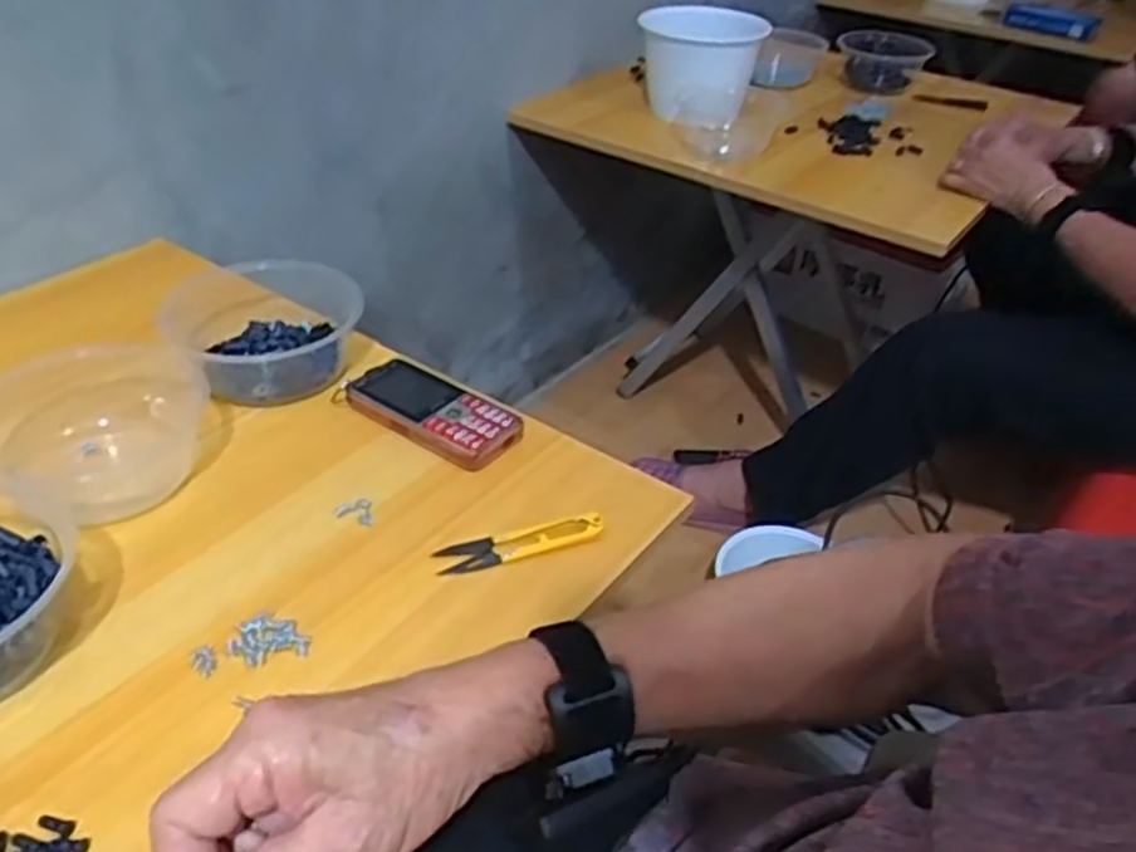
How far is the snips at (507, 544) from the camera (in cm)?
56.1
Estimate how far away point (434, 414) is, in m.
0.65
